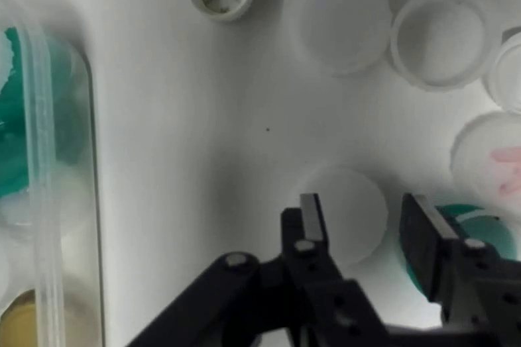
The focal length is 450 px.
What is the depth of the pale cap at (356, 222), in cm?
17.7
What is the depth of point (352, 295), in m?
0.10
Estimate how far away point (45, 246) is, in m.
0.16
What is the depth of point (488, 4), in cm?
17.9
